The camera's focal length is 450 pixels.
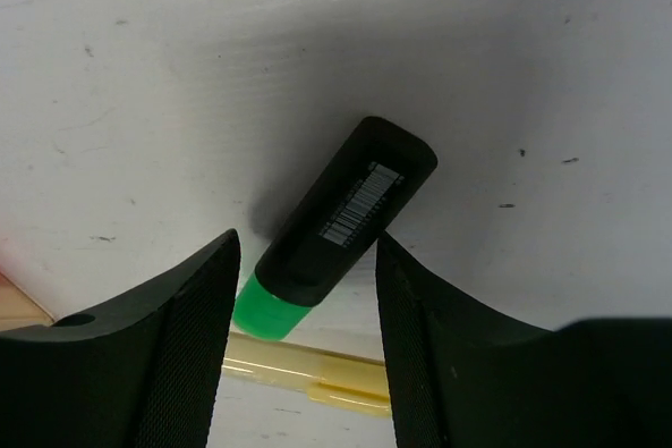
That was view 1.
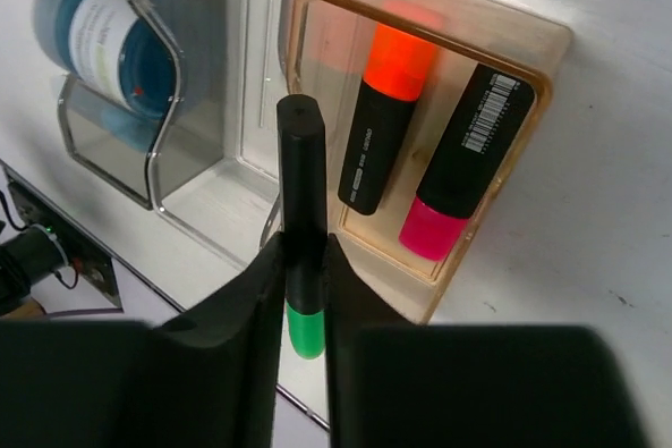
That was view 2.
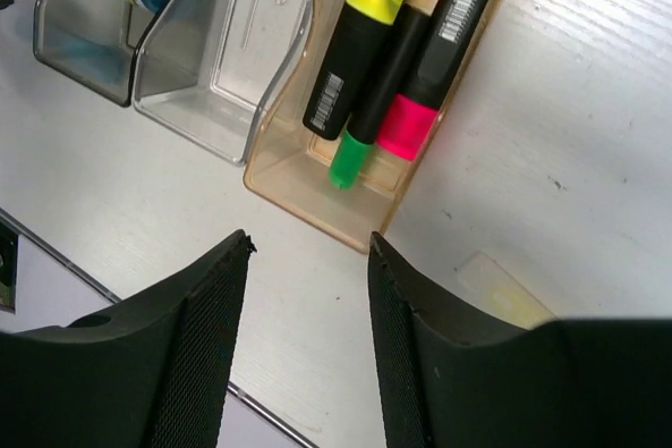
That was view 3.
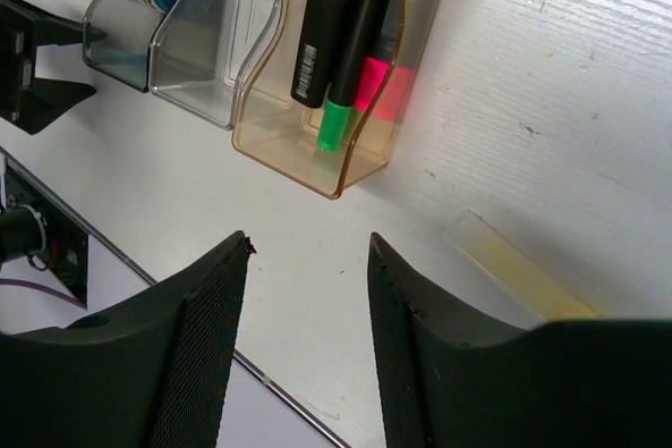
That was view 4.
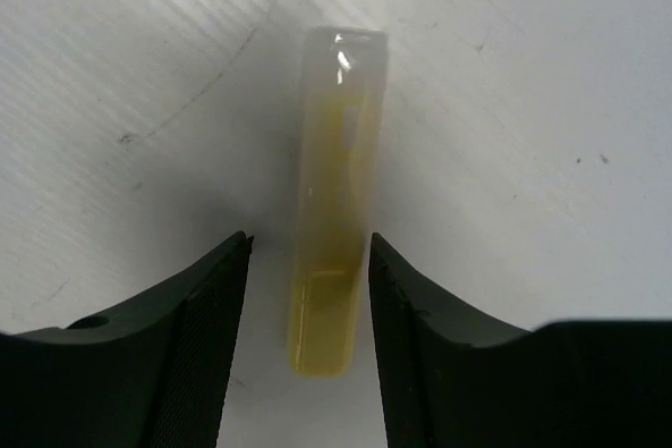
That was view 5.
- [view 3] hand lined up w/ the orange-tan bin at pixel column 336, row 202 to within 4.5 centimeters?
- No.
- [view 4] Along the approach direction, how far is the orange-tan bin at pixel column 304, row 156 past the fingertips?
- 10.7 centimeters.
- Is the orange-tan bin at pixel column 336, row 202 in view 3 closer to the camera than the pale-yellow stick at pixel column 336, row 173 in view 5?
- No.
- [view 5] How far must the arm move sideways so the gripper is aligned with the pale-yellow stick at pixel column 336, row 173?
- Right: 1.0 centimeters.
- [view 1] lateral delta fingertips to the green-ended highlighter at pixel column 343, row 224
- Right: 1.1 centimeters.
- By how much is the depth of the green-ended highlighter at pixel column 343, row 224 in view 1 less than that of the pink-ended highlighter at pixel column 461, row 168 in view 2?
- 5.5 centimeters.
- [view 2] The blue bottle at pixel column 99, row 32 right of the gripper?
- No.
